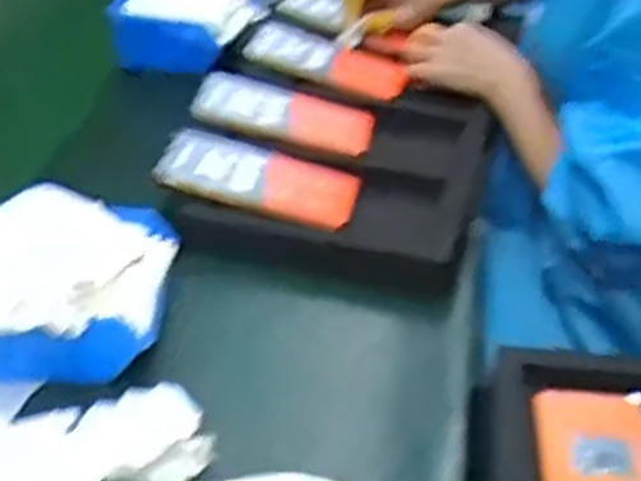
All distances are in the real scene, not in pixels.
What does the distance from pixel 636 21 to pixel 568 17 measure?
14.7 cm

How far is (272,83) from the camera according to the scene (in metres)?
0.95

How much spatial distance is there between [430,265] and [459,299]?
0.04 m

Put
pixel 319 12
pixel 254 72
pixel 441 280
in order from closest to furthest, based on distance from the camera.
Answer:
1. pixel 441 280
2. pixel 254 72
3. pixel 319 12

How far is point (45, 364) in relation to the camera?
2.162 feet

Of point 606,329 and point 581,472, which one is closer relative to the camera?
point 581,472

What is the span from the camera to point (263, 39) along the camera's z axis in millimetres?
1023

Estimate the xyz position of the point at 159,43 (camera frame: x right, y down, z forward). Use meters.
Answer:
(-0.169, -0.206, 1.018)

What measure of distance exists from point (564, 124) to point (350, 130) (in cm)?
19.3

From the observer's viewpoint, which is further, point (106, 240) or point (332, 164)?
point (332, 164)

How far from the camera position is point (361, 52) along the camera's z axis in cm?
105.5

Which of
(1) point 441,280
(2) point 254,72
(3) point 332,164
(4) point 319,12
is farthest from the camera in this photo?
(4) point 319,12

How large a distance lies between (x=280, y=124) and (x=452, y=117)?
0.16 meters

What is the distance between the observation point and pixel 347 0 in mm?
1053

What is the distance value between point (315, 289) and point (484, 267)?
0.875 ft

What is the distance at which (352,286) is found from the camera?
2.455 ft

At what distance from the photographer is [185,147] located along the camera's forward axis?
2.719 ft

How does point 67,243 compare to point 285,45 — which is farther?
point 285,45

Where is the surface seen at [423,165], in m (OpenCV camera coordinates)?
(0.090, -0.065, 0.857)

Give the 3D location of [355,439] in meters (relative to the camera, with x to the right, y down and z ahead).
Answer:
(0.022, 0.124, 0.615)

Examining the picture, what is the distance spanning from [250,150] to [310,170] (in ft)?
0.18

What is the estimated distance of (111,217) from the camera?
70.3 centimetres

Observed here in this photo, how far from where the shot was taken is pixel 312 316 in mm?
704
